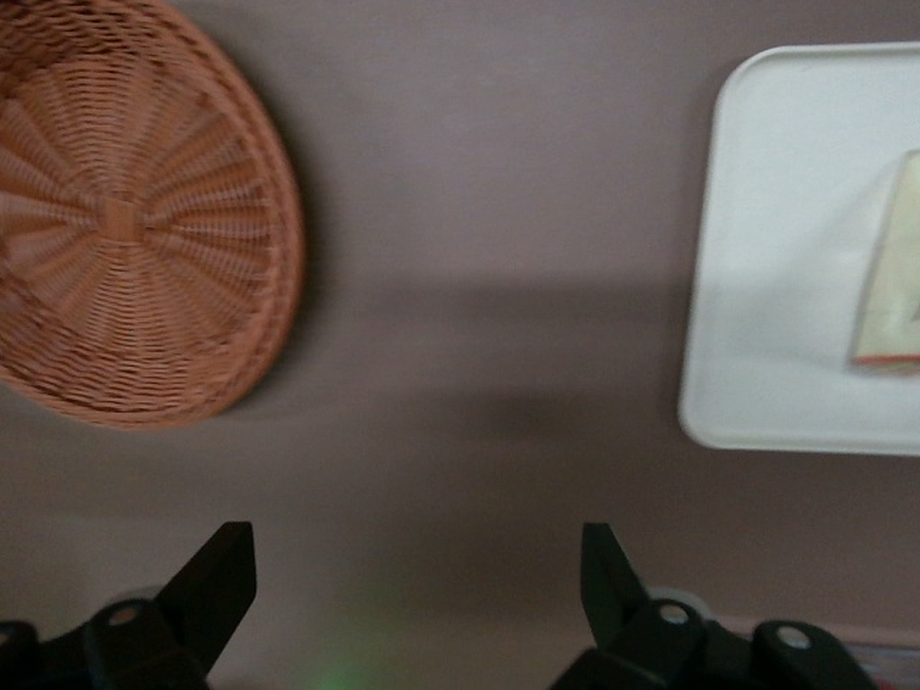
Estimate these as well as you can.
fingertip-to-tray at (785, 243) lateral offset - 23 centimetres right
sideways alignment to the basket at (122, 216) - 23 centimetres left
measured fingertip distance to the sandwich at (891, 289) - 37 centimetres
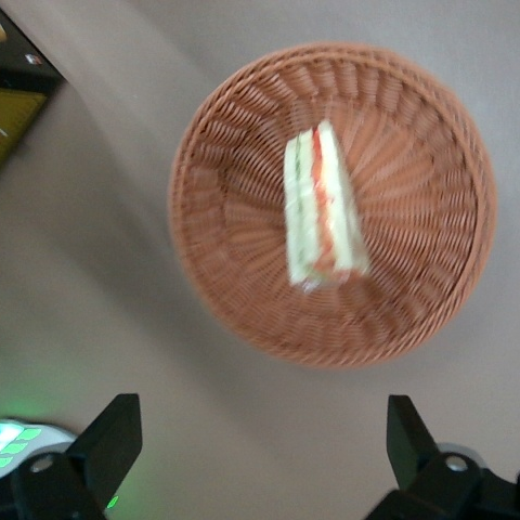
fingertip-to-basket at (426, 163) lateral offset - 13 centimetres right
sideways alignment to the sandwich at (322, 207) - 3 centimetres right
